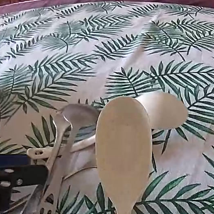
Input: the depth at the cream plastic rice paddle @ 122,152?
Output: Roughly 0.138 m from the viewpoint.
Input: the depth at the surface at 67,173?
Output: Roughly 0.234 m from the viewpoint.
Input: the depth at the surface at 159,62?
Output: Roughly 0.372 m from the viewpoint.
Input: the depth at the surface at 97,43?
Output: Roughly 0.452 m from the viewpoint.
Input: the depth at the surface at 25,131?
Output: Roughly 0.293 m from the viewpoint.
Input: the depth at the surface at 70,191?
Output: Roughly 0.218 m from the viewpoint.
